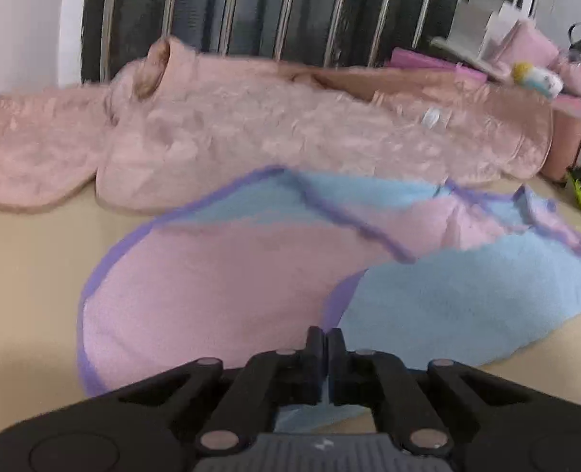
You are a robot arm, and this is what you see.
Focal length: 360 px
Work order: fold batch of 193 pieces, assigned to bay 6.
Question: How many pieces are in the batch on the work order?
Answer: 193 pieces

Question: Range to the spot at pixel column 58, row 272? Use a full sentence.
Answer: From the lens, the spot at pixel column 58, row 272 is about 20.1 centimeters away.

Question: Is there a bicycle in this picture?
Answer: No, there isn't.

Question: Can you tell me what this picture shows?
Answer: Pink and light blue fabric with purple edging lies on a beige surface in front of a dark gripper, with more crumpled pink fabric behind it.

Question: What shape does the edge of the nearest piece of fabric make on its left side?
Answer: It makes a rounded curve.

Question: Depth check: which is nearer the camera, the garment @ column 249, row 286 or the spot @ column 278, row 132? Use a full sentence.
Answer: Between the garment @ column 249, row 286 and the spot @ column 278, row 132, the one that comes first in depth is the garment.

